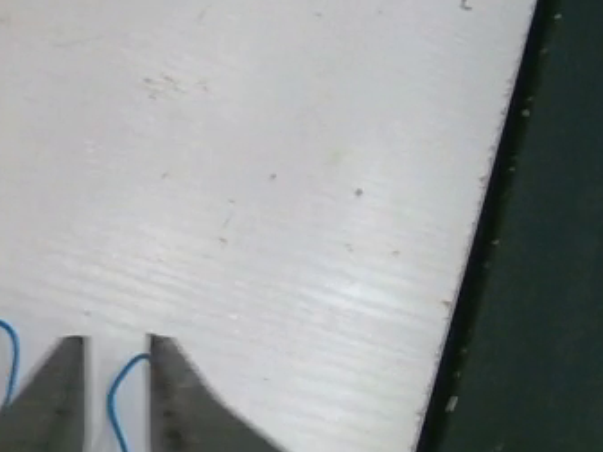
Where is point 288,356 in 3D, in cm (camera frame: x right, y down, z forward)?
(-0.5, 4.3, 25.9)

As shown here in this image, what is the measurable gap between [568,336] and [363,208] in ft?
0.267

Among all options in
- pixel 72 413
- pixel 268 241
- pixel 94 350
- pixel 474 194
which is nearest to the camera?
pixel 72 413

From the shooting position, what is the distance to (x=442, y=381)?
0.890ft

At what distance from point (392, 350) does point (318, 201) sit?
5.5 cm

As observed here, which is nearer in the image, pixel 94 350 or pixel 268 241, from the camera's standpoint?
pixel 94 350

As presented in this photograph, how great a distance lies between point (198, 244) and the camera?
0.257 metres

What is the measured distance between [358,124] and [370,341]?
2.92 inches

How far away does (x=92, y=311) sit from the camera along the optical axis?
0.244 m

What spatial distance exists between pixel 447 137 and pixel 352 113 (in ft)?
0.112

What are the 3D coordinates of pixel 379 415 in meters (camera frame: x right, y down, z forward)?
(0.024, 0.062, 0.263)

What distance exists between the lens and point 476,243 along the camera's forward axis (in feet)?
0.931

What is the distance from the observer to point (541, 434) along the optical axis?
27.7 cm

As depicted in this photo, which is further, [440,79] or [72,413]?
[440,79]

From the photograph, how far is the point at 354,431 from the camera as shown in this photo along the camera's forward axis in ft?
0.854

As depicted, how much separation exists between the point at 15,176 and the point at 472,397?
168 millimetres

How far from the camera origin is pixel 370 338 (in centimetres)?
26.7

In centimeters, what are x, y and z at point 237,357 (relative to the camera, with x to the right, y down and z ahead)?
(-2.1, 4.3, 25.4)

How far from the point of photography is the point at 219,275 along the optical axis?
0.845 feet

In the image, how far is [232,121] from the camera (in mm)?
268

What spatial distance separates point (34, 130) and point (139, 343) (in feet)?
0.259

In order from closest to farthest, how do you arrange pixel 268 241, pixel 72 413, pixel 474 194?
pixel 72 413 → pixel 268 241 → pixel 474 194
